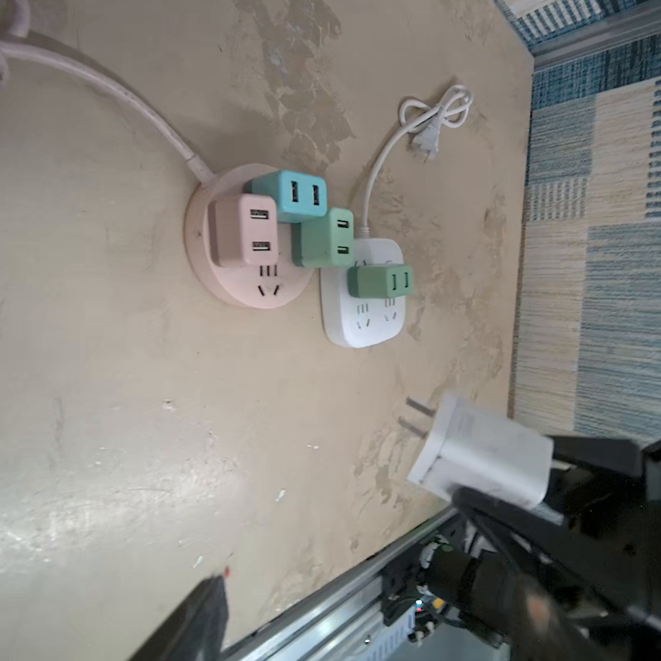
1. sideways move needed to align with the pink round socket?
8.2 cm to the left
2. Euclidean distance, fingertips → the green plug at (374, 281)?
27.0 cm
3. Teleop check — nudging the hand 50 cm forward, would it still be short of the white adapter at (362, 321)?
No
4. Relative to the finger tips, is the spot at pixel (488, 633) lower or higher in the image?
Lower
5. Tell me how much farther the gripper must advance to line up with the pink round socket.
22.1 cm
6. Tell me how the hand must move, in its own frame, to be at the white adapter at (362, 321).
0.3 cm to the left, 8.5 cm down, 28.8 cm forward
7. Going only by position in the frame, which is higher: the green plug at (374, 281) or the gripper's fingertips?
The green plug at (374, 281)
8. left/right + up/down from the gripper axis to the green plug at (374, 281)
0.8 cm to the right, 3.9 cm down
